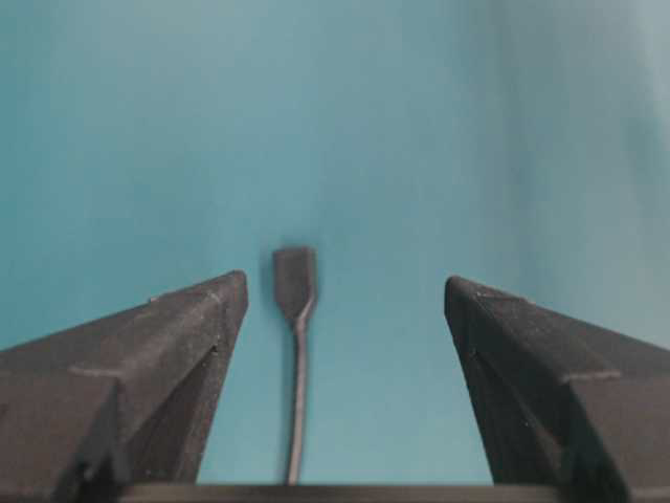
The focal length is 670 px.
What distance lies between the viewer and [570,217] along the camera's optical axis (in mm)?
282

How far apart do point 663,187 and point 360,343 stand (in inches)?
5.70

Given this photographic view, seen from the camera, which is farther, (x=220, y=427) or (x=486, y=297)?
(x=220, y=427)

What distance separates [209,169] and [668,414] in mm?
250

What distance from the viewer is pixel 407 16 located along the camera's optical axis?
310 mm

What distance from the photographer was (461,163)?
291 millimetres

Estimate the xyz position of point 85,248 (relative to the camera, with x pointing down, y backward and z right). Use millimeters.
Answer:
(1, -298, -106)

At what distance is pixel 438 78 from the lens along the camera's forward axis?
0.990 feet

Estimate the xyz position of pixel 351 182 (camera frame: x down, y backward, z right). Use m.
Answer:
(-0.029, -0.294, 0.012)

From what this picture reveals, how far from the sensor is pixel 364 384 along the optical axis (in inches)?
10.81

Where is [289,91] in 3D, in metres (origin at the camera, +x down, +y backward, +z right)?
(-0.072, -0.307, -0.015)

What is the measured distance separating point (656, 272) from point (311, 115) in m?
0.16

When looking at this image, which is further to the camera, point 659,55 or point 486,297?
point 659,55

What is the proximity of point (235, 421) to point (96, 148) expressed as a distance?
0.14m

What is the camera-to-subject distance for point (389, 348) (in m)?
0.28

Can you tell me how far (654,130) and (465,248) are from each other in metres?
0.10

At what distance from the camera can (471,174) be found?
0.29 m

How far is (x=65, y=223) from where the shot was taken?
0.30m

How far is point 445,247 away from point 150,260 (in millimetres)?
129

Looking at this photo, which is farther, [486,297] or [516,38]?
[516,38]

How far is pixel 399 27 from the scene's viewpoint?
309 mm
